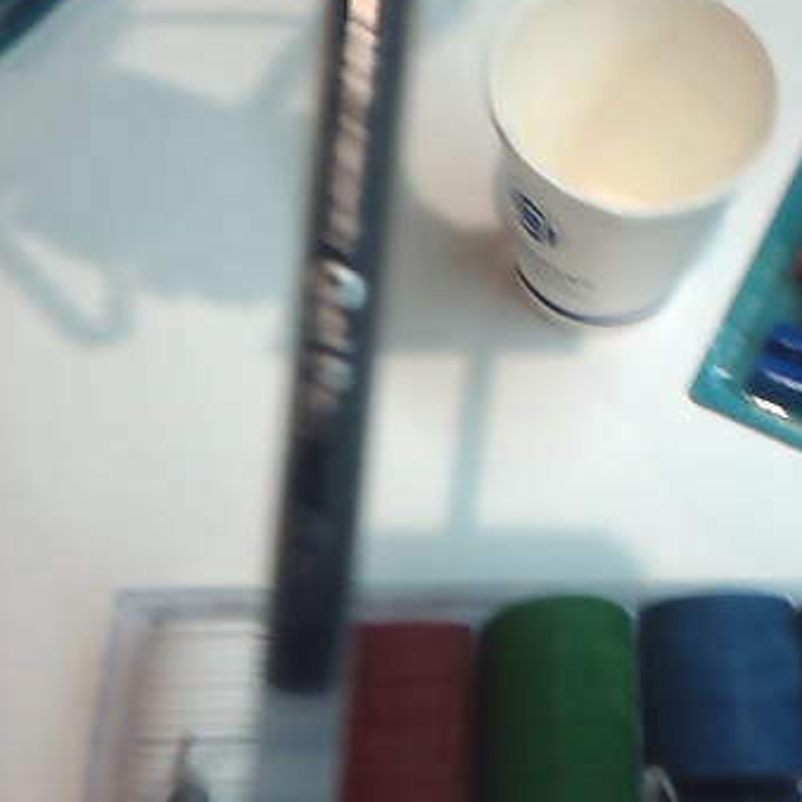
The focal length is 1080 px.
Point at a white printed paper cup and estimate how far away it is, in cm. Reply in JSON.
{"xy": [632, 86], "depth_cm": 30.3}
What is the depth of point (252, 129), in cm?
35.5
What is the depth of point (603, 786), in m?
0.239
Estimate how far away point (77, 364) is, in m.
0.318
